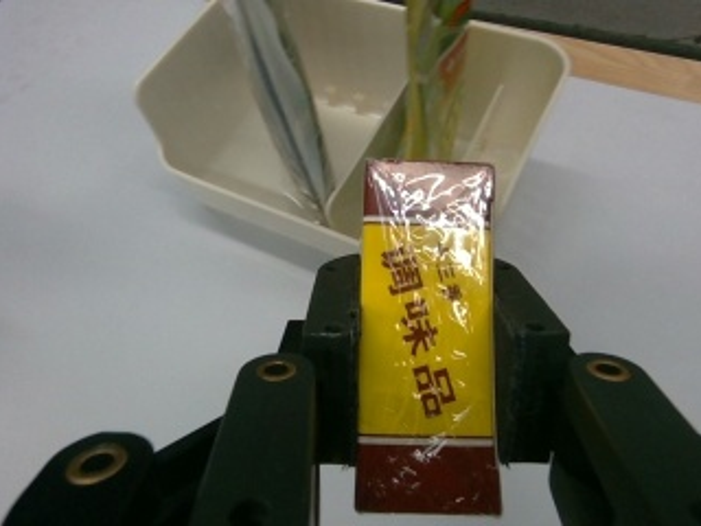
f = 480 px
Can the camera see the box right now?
yes

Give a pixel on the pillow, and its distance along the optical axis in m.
no pillow visible

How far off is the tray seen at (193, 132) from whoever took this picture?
0.339 m

